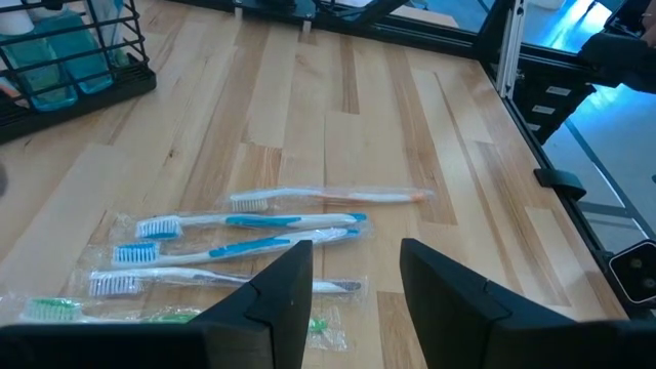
the depth at point x=267, y=195? 11.2 inches
If I'm looking through this camera, how far away is point x=52, y=274? 8.8 inches
Point x=480, y=112 is how far from the camera? 18.6 inches
Which one is more in the foreground, point x=360, y=273 or point x=541, y=329? point x=541, y=329
